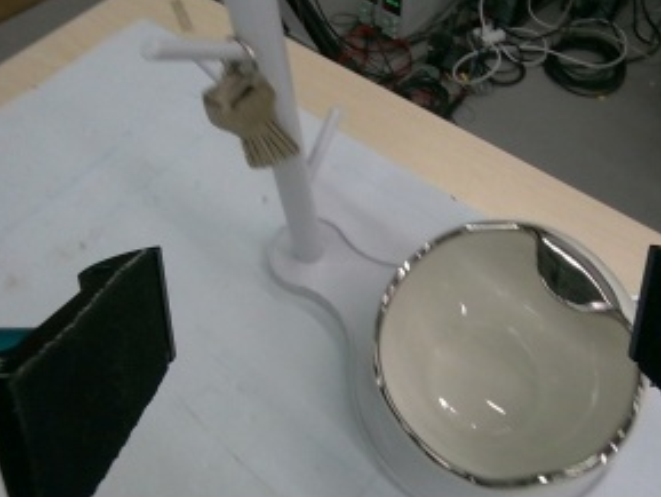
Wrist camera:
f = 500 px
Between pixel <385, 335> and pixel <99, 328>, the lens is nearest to pixel <99, 328>.
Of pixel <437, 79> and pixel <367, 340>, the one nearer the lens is pixel <367, 340>.
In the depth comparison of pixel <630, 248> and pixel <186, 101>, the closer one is pixel <630, 248>.
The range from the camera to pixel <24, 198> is 419 mm.
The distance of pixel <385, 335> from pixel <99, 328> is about 197 mm.
